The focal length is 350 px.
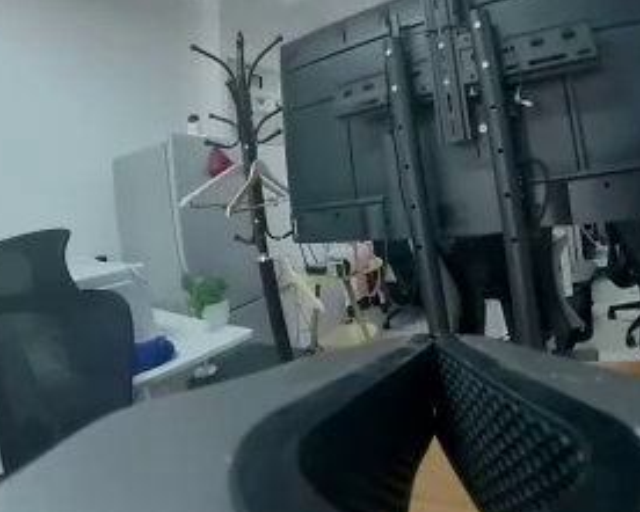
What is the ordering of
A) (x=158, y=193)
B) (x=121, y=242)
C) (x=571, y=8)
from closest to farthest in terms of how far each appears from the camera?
(x=571, y=8)
(x=158, y=193)
(x=121, y=242)

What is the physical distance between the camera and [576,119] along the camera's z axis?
0.556 meters

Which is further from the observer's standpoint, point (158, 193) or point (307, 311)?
point (307, 311)

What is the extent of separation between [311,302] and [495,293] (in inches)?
25.84

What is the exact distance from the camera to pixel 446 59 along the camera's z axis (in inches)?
25.38

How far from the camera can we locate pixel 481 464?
0.089 metres

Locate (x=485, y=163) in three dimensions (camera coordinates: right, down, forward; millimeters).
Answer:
(360, -198, 690)

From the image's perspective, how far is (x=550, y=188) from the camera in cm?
61.9

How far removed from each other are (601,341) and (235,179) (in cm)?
231.3

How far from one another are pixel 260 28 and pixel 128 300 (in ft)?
7.275

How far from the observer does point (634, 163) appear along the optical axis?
49.2 cm

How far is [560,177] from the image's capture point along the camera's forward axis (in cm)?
60.4

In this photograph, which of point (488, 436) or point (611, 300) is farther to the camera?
point (611, 300)

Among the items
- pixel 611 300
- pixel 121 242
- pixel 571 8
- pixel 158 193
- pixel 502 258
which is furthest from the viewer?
pixel 611 300

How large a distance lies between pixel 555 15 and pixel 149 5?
8.271ft

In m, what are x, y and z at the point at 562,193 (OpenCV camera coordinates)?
(0.499, -0.113, 0.603)

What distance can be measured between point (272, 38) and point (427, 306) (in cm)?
253.8

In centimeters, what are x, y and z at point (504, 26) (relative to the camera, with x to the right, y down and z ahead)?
(40.3, -52.9, 60.9)

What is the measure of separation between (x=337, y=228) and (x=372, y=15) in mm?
635

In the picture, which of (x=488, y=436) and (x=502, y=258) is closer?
(x=488, y=436)

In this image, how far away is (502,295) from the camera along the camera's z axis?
116.5 centimetres

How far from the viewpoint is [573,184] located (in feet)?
1.903

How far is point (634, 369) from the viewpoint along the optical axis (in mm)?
456
